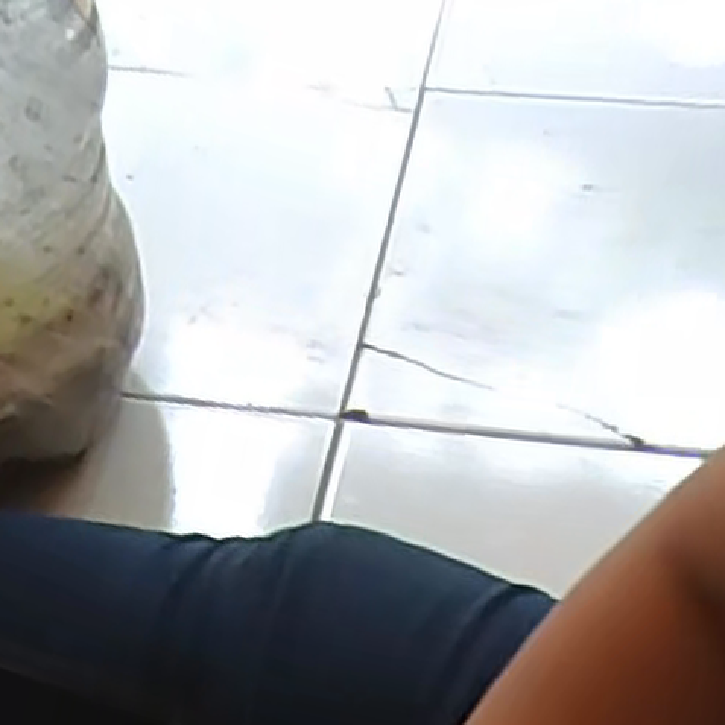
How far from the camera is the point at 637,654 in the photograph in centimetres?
35.6

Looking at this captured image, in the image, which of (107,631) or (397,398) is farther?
(397,398)

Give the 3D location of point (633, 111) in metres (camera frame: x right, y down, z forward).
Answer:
(0.232, -0.215, 1.060)

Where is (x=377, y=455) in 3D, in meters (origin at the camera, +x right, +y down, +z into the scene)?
(0.009, 0.061, 0.777)

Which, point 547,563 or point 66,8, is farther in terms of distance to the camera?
point 547,563

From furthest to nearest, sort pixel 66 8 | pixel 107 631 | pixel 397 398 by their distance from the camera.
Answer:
pixel 397 398
pixel 66 8
pixel 107 631

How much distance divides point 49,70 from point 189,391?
873 millimetres

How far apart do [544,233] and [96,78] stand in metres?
0.48

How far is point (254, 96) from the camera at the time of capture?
1077mm

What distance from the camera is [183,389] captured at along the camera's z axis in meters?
1.43

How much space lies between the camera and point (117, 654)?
51.3 centimetres

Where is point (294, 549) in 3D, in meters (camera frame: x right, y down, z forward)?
(-0.029, 0.079, 0.500)

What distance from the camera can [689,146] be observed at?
3.414 feet

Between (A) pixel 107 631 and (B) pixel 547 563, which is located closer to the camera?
(A) pixel 107 631

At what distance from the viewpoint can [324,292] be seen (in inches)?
51.37

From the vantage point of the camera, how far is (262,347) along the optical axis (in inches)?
54.64

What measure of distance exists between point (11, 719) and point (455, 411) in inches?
13.29

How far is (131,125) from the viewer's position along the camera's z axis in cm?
115.3

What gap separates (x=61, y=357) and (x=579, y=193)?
1.590ft

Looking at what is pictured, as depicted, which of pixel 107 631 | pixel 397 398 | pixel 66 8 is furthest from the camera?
pixel 397 398

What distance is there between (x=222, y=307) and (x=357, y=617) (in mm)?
893

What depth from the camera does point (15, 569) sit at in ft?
1.86

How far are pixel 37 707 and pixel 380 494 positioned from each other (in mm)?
328
